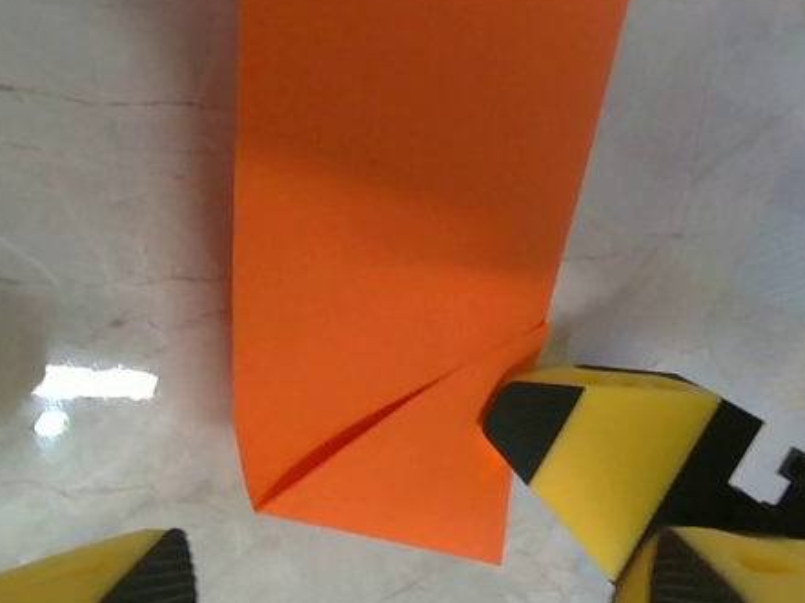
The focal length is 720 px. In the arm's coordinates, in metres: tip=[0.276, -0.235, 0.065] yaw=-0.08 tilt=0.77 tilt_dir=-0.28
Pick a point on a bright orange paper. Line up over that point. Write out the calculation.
Bright orange paper: pixel (434, 0)
Where the gripper would land: (233, 401)
Offset right in the image ~ 0.044 m
Offset up in the image ~ 0.057 m
Image right, in the arm's axes = (cos(yaw), sin(yaw)) = (cos(-0.08), sin(-0.08)) = (0.997, -0.080)
Image up, in the arm's axes = (-sin(yaw), cos(yaw)) = (0.080, 0.997)
Move = offset right * image right + offset up * image up = 0.044 * (0.997, -0.080) + 0.057 * (0.080, 0.997) = (0.048, 0.053) m
Target = tip + move = (0.276, -0.235) + (0.048, 0.053) = (0.324, -0.182) m
Distance to move = sqrt(0.048**2 + 0.053**2) = 0.072 m
Lined up already (within 0.02 m)? 0.072 >= 0.02, so no
